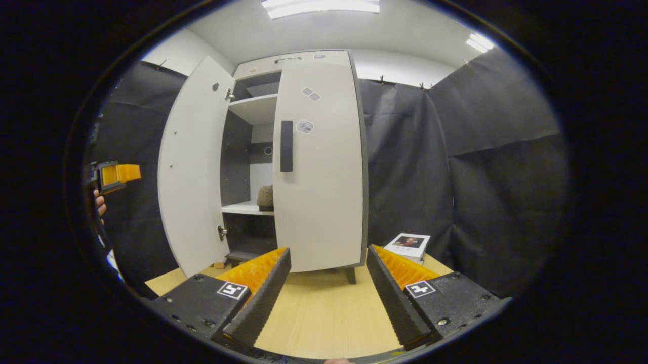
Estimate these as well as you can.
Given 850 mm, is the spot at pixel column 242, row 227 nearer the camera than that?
yes
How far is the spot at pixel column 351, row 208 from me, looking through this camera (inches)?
17.6 in
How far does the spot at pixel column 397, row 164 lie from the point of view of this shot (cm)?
101.2 cm
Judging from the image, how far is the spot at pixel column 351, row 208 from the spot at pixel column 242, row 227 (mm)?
494 mm
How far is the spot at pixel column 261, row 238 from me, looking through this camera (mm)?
682 mm
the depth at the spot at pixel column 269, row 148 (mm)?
753 mm
